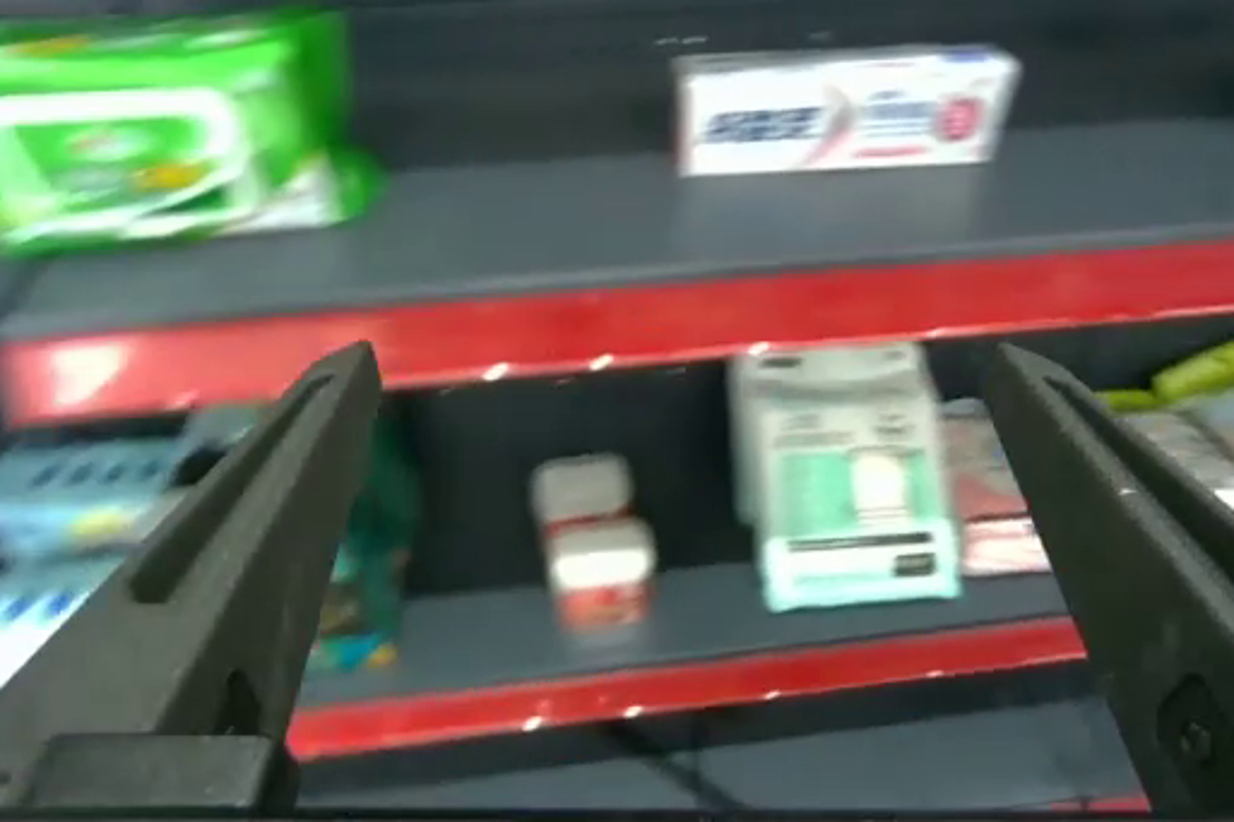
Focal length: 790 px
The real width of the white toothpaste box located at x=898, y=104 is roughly 2.6 inches.
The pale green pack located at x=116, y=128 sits 15.7 inches from the camera.
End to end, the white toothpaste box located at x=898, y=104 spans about 7.5 inches.
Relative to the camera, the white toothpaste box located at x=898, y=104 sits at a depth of 18.0 inches.
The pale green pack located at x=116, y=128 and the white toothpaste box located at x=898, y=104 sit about 16.7 inches from each other.
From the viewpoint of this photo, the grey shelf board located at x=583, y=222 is 17.7 inches away.
